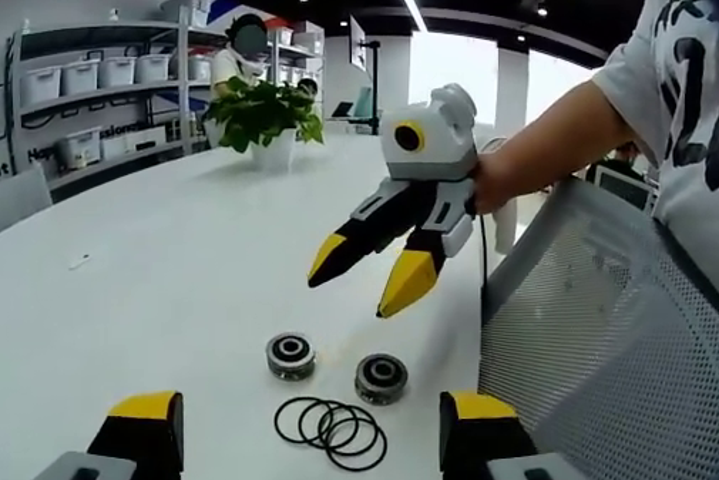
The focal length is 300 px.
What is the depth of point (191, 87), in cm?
240.9
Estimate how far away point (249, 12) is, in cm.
290.2
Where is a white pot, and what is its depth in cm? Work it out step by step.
Position in the image: (271, 160)
Edge pixels: (252, 150), (291, 150)
Apparent size = 291 - 252 = 39 px
Physical size ≈ 12.1 cm
Distance from the camera = focal length * physical size / apparent size = 300 * 12.1 / 39 = 93.1 cm
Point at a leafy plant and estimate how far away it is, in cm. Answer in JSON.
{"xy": [252, 114], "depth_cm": 78.4}
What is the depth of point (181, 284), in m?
0.356
